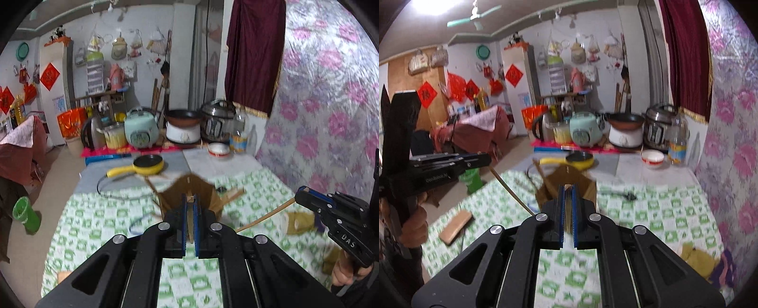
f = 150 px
Work out how far the worktop at (99, 213) is from the camera's viewpoint.
approx. 42.1 centimeters
Work out how far the surface at (216, 247) is from the camera's viewpoint.
approx. 6.8 centimeters
Work out how far the surface at (257, 214) is from the camera's viewpoint.
approx. 44.6 centimeters
Work out how far the surface at (68, 188) is from the camera's viewpoint.
approx. 106.6 centimeters
Work out how far the surface at (116, 148) is from the camera's viewpoint.
approx. 87.0 centimeters
Work out how far the surface at (258, 232) is from the camera's viewpoint.
approx. 38.2 centimeters
